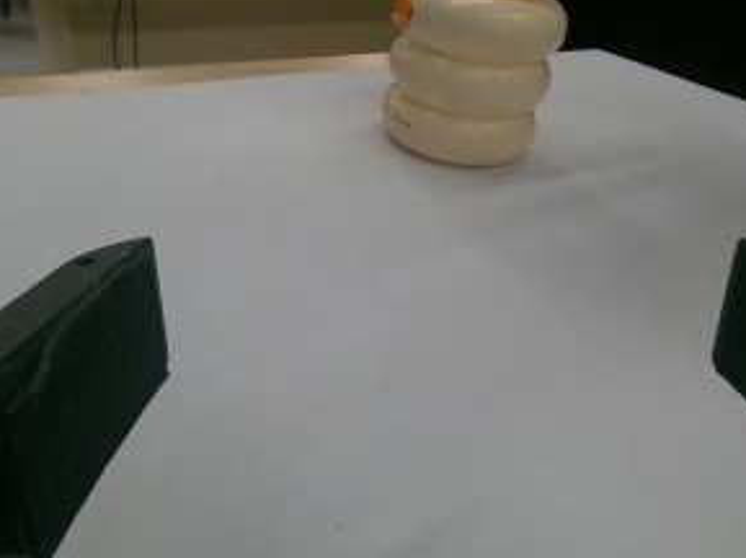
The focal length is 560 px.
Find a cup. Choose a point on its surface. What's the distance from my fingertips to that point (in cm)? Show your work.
Where the fingertips would meet: pixel (429, 258), depth ~ 11.2 cm
Cup: pixel (476, 65), depth ~ 32.0 cm
Ahead = object depth - fingertip depth = 32.0 - 11.2 = 20.8 cm
Right of the fingertips ~ 4.5 cm
Down from the fingertips ~ -10.6 cm
Distance = sqrt(ahead**2 + right**2 + down**2) = sqrt(20.8**2 + 4.5**2 + (-10.6)**2) = 23.8 cm
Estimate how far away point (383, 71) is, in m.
0.51
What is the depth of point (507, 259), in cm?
27.6
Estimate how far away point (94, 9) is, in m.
1.37
